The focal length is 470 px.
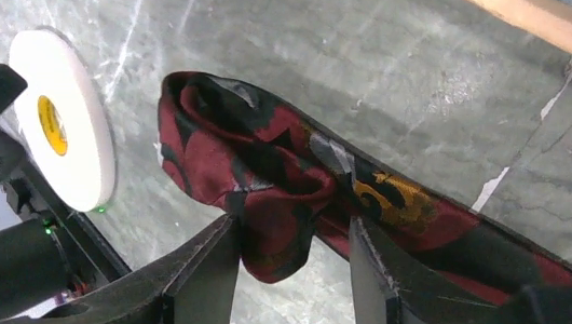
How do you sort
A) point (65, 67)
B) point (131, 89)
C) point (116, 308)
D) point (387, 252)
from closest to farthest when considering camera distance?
point (116, 308) → point (387, 252) → point (131, 89) → point (65, 67)

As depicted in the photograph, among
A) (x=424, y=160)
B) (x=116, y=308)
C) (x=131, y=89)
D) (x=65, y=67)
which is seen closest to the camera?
(x=116, y=308)

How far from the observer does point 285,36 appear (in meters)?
0.164

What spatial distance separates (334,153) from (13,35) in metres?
0.293

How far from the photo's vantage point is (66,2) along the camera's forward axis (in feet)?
0.882

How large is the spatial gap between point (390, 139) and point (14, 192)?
383 mm

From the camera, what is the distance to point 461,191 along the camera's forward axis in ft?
0.443

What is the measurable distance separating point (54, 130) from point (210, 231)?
0.252 metres

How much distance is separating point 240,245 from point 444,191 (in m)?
0.064

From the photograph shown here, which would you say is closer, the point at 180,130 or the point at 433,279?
the point at 433,279

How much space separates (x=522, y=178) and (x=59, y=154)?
298 mm

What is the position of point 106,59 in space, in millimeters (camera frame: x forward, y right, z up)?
(258, -97, 55)

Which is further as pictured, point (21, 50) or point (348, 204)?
point (21, 50)

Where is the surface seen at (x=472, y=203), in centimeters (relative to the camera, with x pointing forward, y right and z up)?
(13.4, 5.5, -1.2)

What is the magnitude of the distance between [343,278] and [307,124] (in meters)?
0.064

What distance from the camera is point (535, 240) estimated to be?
0.406 ft

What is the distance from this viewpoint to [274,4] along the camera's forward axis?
163 mm

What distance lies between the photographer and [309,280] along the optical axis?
7.76 inches

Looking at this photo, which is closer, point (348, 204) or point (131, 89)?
point (348, 204)

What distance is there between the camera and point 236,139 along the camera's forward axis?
0.531 ft

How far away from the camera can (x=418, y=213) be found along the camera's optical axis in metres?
0.132

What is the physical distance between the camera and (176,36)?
208 millimetres

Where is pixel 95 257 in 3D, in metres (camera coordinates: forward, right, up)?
(0.344, -0.137, -0.069)
